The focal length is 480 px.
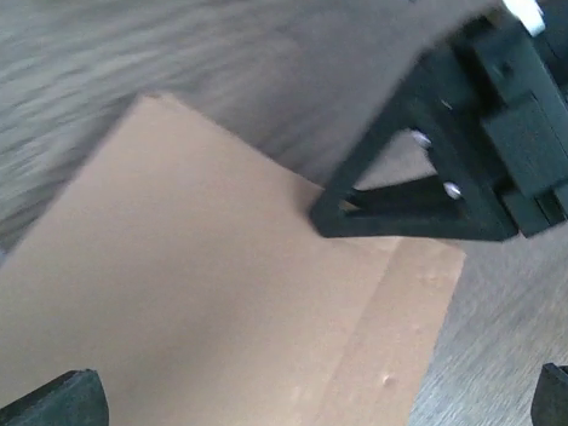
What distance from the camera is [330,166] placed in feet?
0.875

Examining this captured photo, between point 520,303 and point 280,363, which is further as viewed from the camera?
point 520,303

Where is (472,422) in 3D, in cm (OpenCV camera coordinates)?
(10.2, 11.4, 24.6)

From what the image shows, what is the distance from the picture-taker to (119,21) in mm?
259

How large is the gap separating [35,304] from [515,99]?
0.576 ft

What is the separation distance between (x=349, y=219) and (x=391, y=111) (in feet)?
0.167

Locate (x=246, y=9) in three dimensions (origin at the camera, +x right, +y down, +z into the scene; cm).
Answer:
(-2.2, -12.0, 28.2)

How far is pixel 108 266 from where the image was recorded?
7.37 inches

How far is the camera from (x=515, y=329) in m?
0.268

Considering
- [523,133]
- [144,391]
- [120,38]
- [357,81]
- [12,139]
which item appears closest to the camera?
[523,133]

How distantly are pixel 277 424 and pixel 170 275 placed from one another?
0.227ft

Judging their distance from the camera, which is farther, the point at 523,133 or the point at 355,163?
the point at 355,163

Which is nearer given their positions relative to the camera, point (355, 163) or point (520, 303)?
point (355, 163)

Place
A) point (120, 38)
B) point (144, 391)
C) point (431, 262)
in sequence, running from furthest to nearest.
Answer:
point (120, 38), point (431, 262), point (144, 391)

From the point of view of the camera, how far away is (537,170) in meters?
0.129

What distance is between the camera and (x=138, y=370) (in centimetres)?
17.3

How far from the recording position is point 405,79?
14.9cm

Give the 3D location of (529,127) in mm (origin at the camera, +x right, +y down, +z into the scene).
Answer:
(67, -23, 124)

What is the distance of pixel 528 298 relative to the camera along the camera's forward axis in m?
0.277

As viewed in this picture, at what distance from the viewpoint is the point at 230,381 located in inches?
6.83

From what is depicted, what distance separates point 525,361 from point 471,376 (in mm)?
39

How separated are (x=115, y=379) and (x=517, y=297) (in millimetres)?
226
